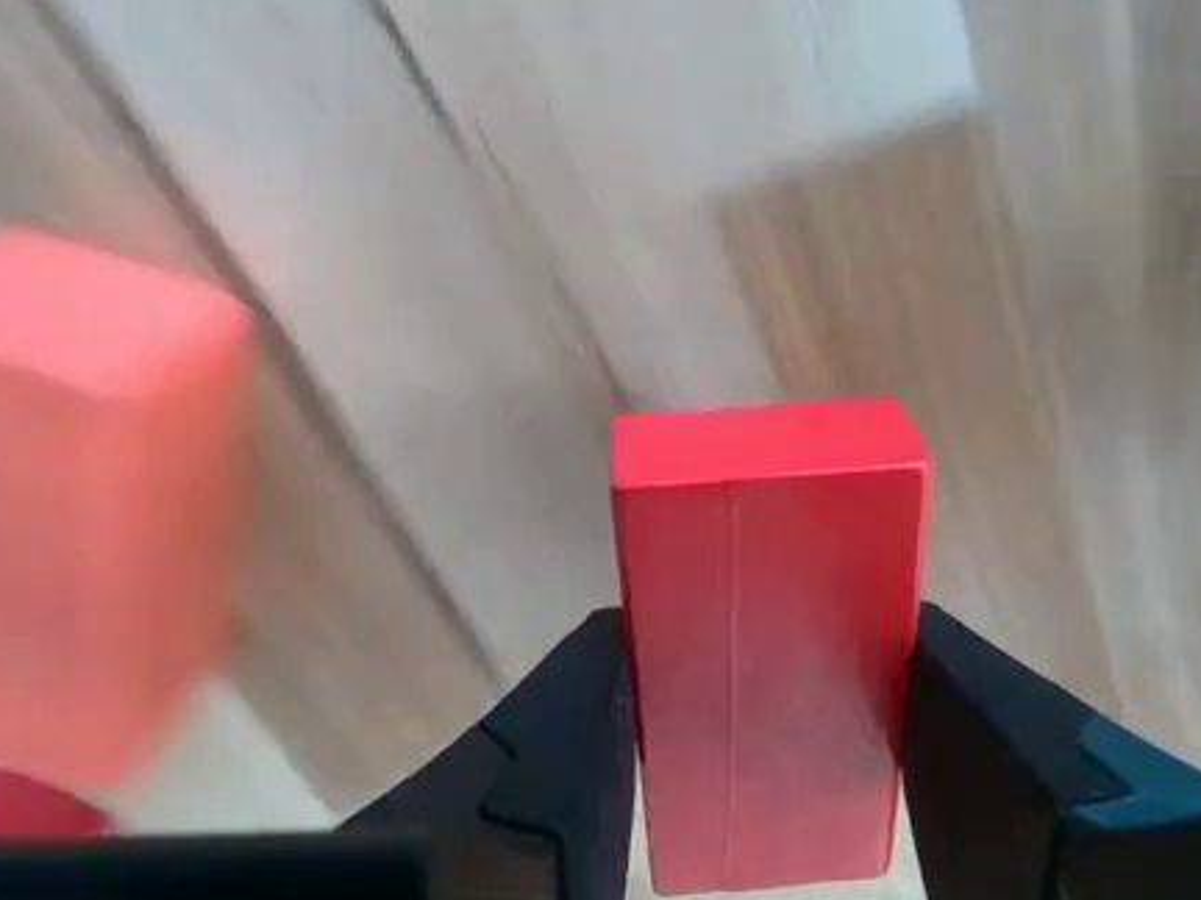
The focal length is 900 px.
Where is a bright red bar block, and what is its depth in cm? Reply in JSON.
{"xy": [774, 498], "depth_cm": 8.5}
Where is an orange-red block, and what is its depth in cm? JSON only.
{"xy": [37, 359], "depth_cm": 8.9}
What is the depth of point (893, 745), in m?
0.095
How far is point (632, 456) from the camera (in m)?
0.088
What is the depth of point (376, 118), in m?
0.105
